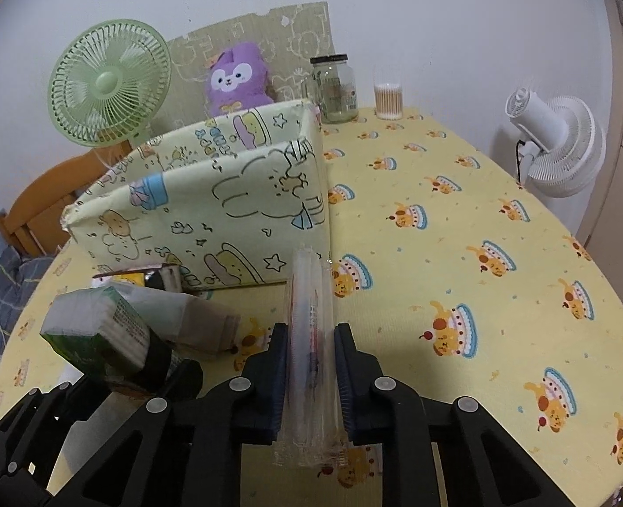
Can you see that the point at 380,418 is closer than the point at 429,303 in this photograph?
Yes

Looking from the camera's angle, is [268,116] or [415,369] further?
[268,116]

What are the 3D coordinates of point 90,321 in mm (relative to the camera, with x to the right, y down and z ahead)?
(-78, 23, 71)

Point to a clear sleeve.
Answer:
(311, 314)

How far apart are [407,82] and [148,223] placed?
0.63 metres

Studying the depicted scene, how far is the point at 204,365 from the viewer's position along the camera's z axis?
15.0cm

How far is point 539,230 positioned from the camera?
7.41 inches

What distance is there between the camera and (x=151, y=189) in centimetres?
13.3

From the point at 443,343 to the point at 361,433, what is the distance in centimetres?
9.8

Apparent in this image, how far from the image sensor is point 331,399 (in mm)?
100

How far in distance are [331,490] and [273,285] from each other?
0.14 m

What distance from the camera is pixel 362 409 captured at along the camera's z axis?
69 mm

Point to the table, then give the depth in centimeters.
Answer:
(489, 226), 20.3 centimeters

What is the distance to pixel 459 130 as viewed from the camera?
1.964 feet

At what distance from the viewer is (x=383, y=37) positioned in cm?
45.5

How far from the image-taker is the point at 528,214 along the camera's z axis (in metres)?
0.21

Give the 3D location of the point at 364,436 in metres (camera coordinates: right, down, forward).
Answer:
(0.015, 0.050, 0.062)

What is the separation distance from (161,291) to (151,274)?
20mm

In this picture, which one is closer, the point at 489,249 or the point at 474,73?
the point at 489,249
